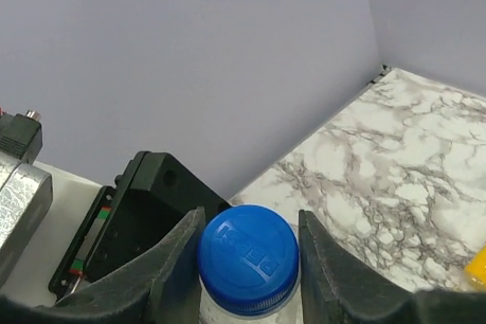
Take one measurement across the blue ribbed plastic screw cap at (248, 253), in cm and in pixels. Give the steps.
Actual span ≈ 3.1 cm
Opposite edges: (248, 205), (248, 316)
Span in pixels = 316 - 205 = 111 px
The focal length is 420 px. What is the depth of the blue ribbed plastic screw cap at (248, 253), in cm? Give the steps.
Distance from the camera = focal length × actual span / span in pixels = 420 × 3.1 / 111 = 11.7 cm
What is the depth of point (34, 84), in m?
0.580
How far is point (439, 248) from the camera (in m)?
0.632
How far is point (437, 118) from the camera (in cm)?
80.6
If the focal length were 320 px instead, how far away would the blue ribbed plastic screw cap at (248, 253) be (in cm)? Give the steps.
Distance from the camera = focal length × actual span / span in pixels = 320 × 3.1 / 111 = 8.9 cm
